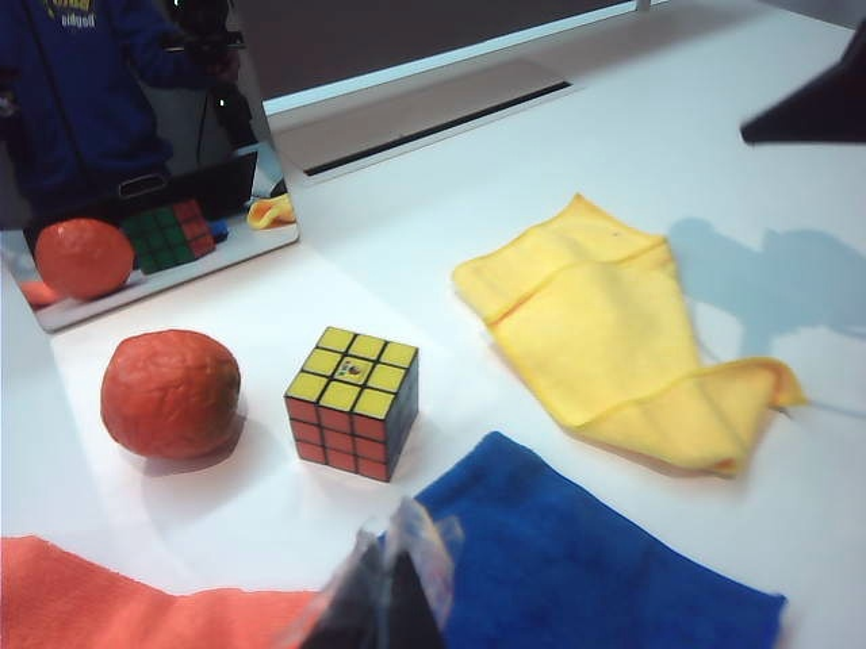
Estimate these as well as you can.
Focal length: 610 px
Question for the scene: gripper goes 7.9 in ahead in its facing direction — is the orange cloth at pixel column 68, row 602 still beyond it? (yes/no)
No
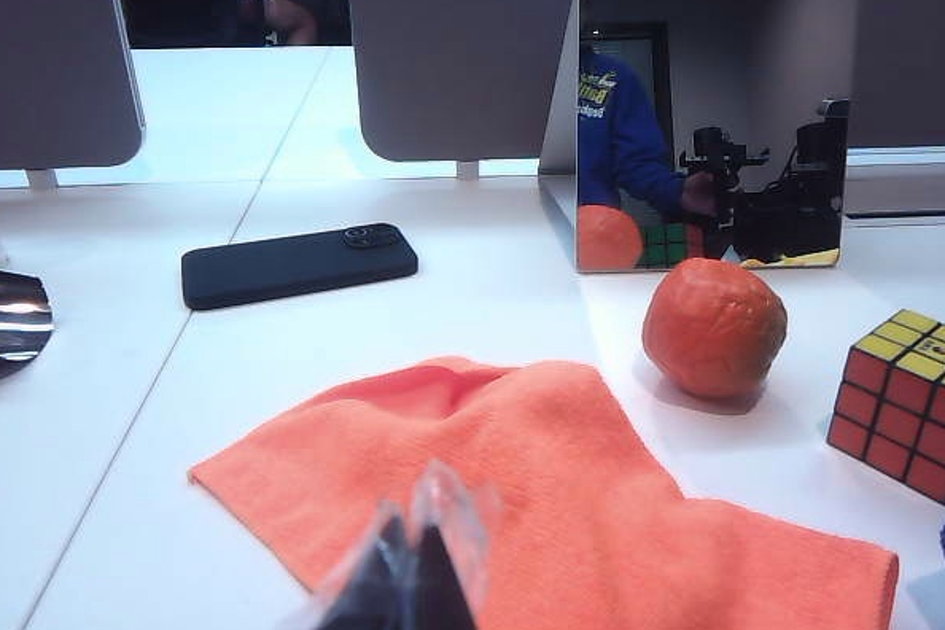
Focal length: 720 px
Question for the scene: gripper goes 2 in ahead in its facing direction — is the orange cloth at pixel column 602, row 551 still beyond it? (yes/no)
Yes
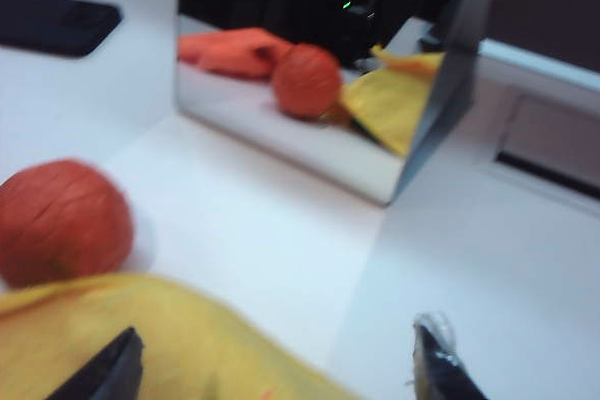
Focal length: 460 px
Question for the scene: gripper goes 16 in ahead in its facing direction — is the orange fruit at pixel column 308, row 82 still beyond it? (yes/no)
No
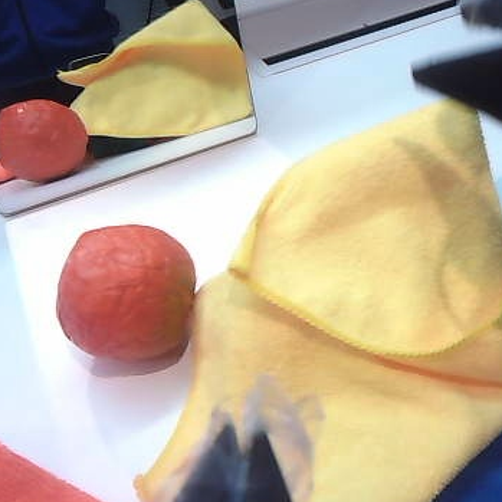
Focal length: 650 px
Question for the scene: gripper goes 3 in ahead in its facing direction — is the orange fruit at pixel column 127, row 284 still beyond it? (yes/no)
Yes
